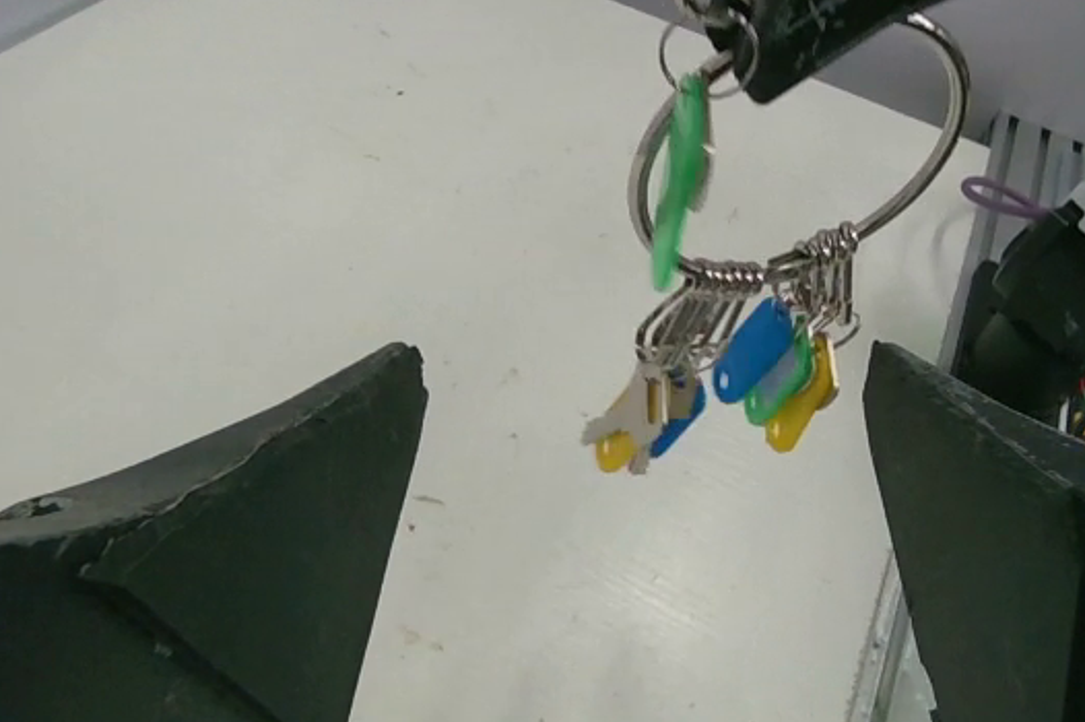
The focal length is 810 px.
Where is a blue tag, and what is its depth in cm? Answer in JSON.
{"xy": [762, 337], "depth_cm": 23.2}
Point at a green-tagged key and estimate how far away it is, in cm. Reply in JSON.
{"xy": [683, 166], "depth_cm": 16.0}
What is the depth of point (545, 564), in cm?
40.8
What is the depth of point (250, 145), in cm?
56.6
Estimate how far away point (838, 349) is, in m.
0.52
